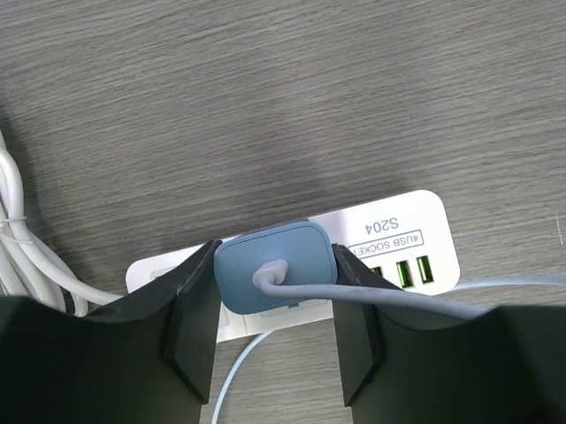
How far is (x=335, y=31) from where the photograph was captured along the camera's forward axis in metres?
0.189

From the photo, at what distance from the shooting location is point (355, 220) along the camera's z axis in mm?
162

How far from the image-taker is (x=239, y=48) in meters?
0.197

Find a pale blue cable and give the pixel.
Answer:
(432, 302)

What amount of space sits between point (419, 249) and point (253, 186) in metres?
0.094

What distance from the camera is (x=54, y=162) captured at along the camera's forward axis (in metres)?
0.216

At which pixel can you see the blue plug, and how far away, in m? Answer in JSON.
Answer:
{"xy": [276, 278], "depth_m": 0.108}

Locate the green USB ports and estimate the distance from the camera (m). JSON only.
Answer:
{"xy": [405, 274], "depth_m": 0.160}

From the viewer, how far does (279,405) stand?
19.8cm

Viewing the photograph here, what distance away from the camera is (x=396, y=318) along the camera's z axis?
71 millimetres

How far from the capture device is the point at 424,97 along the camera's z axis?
183 millimetres

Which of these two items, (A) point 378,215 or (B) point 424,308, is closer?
(B) point 424,308

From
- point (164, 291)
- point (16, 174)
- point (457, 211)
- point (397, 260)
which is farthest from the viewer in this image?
point (16, 174)

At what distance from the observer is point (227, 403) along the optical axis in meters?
0.202

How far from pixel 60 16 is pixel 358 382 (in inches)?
10.27

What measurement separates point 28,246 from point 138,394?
176 mm

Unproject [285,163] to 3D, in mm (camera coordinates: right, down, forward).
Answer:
(0, -27, 194)

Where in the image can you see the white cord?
(35, 266)

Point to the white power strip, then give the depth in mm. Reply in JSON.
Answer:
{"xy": [397, 226], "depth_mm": 159}

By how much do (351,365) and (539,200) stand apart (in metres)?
0.144

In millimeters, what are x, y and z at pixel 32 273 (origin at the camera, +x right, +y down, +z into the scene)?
(-147, 36, 199)

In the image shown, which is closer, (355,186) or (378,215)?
(378,215)
